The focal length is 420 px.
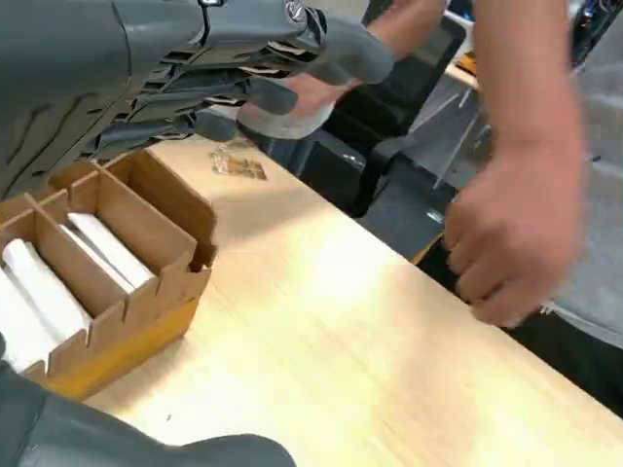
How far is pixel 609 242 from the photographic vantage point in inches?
17.58

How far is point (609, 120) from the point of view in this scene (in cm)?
42.3

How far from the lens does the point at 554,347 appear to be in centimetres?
52.3

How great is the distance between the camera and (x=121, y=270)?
10.75 inches

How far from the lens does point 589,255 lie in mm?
460

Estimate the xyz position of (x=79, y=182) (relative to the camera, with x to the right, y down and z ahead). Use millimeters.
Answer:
(-163, -36, 285)

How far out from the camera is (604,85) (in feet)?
1.402

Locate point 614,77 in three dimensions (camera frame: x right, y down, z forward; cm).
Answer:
(29.1, -15.0, 41.7)

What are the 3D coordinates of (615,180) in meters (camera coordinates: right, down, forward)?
(0.301, -0.052, 0.428)

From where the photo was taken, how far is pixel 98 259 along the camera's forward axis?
0.836 feet

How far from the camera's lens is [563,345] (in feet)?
1.688

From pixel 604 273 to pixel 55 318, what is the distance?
51.3 centimetres

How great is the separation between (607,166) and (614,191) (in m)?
0.025

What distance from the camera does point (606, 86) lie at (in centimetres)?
42.5
